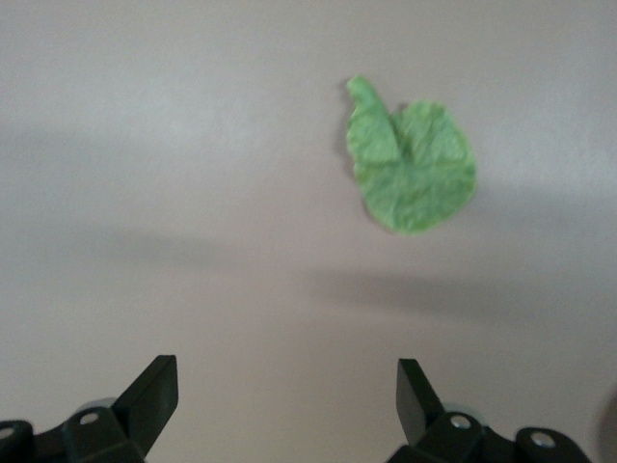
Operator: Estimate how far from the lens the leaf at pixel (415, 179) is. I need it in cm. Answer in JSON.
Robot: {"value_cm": 33.6}
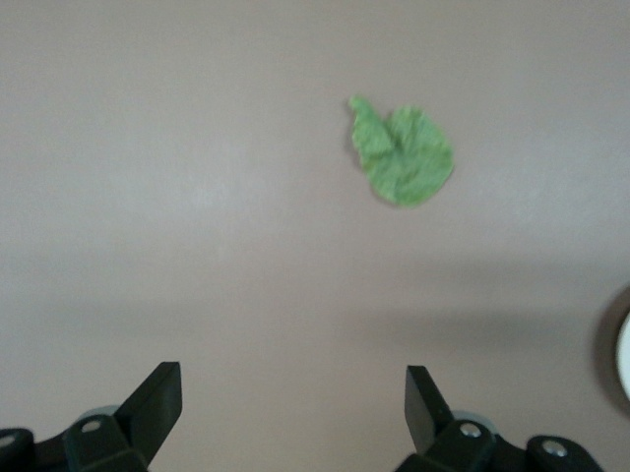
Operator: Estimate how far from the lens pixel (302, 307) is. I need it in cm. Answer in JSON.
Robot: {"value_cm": 47.9}
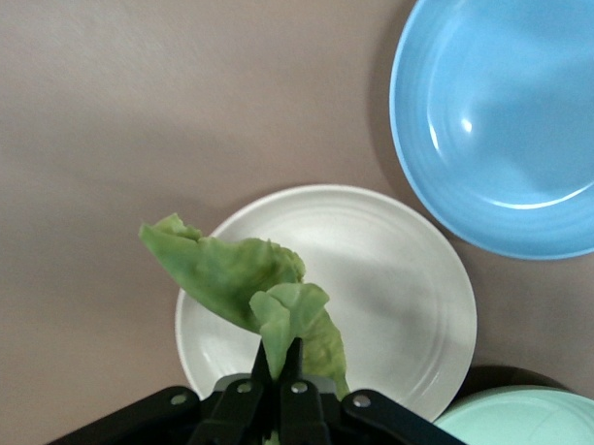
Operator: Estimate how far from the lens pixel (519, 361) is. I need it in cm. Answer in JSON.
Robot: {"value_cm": 27.0}
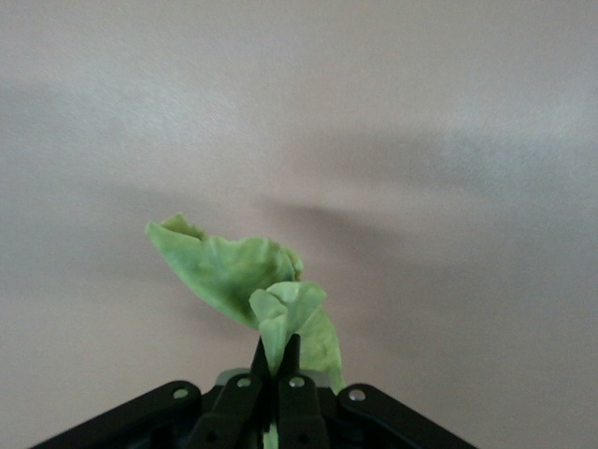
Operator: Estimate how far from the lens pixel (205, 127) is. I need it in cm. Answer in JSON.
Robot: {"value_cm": 24.3}
